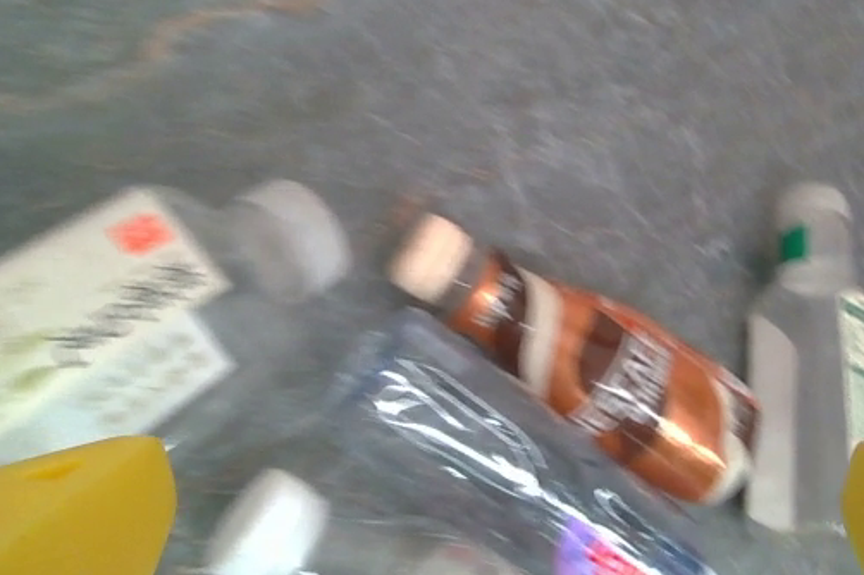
If I wanted my jaws lined up with the white-labelled bottle seen at (95, 310), how far would I slide sideways (cm)? Tell me briefly. Answer: 10 cm to the left, more or less.
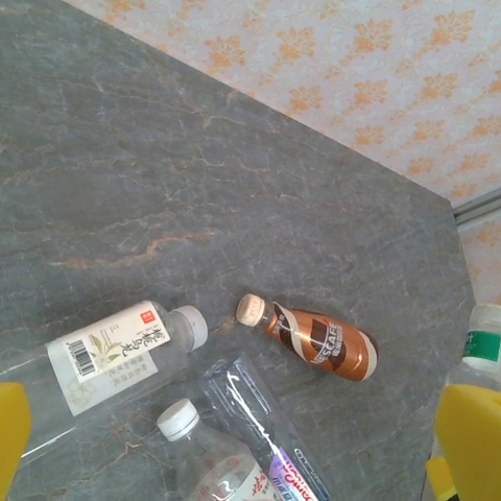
If I wanted my jaws lined up with the white-and-green label seen at (487, 346), how far would I slide sideways (cm)? Tell me briefly. Answer: 24 cm to the right, more or less.
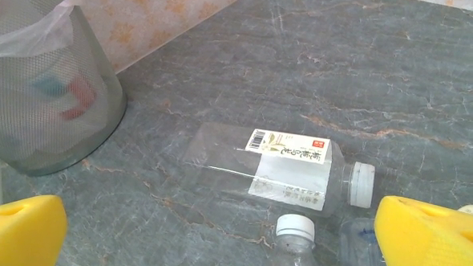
If I wanted my jaws lined up with the bin seen at (8, 63), how far would I slide sideways (cm)? Tell me briefly. Answer: 24 cm to the left, more or less.
